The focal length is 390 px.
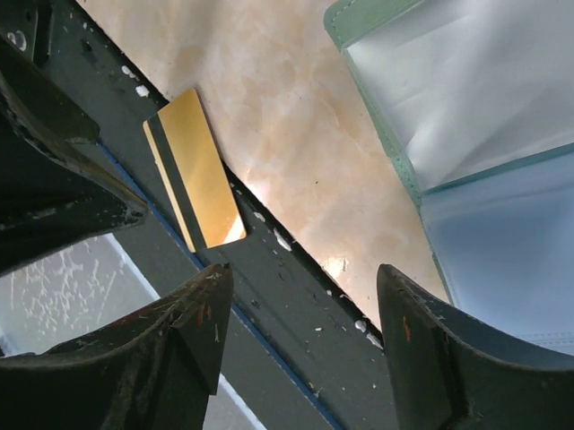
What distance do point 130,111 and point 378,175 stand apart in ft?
0.553

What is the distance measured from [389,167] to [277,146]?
5.8 cm

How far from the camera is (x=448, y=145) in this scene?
13.1 centimetres

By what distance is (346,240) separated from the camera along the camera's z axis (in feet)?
0.593

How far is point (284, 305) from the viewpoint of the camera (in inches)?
8.48

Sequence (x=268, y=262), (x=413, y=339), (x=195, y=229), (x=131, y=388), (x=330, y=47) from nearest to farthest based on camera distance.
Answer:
(x=131, y=388) → (x=413, y=339) → (x=330, y=47) → (x=268, y=262) → (x=195, y=229)

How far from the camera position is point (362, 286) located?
0.598 feet

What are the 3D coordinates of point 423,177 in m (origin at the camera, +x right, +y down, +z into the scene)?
(0.051, -0.014, 0.142)

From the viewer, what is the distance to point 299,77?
6.78 inches

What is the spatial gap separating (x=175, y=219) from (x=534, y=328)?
0.202 metres

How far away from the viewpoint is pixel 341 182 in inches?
6.85

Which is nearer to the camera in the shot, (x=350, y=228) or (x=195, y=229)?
(x=350, y=228)

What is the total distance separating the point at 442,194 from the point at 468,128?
1.02 inches

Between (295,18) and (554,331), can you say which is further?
(295,18)

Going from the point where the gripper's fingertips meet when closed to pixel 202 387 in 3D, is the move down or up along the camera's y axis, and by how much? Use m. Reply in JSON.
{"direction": "down", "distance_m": 0.028}

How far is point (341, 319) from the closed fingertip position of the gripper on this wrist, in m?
0.060

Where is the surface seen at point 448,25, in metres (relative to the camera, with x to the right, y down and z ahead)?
(0.047, -0.055, 0.109)

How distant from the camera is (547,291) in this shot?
0.408 ft

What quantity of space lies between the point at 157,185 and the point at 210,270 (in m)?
0.137

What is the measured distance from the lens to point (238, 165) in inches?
8.22

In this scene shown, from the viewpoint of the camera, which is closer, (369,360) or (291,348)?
(369,360)

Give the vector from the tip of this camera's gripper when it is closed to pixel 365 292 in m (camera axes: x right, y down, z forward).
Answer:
(0.032, 0.015, 0.034)

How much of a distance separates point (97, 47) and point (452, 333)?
0.872 ft

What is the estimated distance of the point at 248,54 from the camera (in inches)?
7.27

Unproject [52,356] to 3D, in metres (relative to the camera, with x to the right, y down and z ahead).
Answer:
(-0.038, 0.023, 0.066)

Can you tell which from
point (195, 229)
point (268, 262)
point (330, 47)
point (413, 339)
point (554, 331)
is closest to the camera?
point (413, 339)

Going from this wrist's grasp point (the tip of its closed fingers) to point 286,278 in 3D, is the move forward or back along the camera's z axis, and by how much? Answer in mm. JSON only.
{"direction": "forward", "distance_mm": 60}
